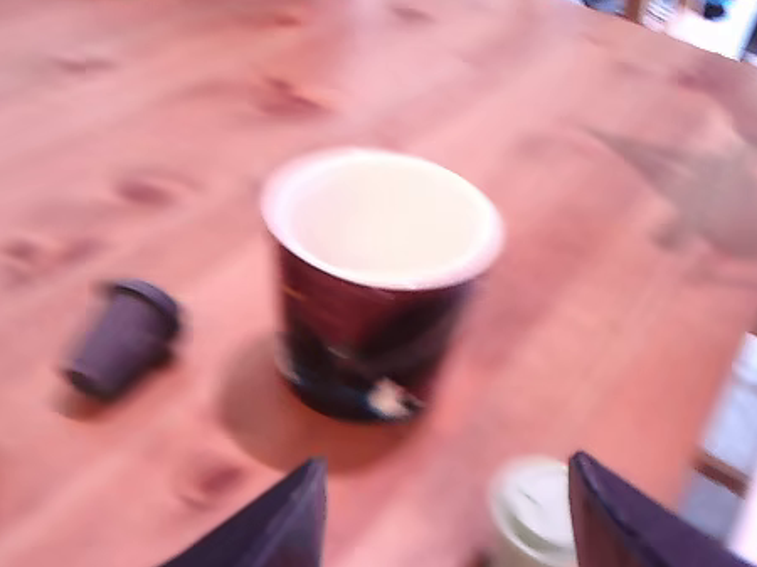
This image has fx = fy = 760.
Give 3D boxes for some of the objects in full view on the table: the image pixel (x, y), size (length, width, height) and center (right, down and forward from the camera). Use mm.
black bottle stopper: [138, 323]; [39, 27, 32]; [-95, 27, 291] mm

